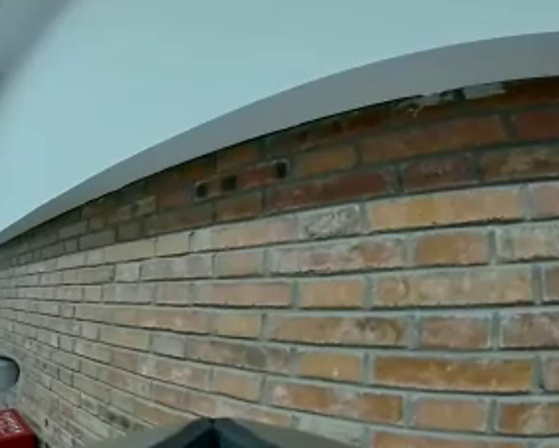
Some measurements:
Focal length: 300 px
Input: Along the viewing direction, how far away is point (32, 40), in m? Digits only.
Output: 1.446
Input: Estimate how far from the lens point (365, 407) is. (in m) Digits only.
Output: 0.400
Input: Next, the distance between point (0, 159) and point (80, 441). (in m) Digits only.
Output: 1.477
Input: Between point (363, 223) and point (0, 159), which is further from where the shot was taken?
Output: point (0, 159)
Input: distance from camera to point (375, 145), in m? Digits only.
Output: 0.491
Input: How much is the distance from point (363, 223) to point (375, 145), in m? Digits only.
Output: 0.130
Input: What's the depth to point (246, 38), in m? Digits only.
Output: 0.477
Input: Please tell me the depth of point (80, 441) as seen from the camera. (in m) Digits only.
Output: 0.653
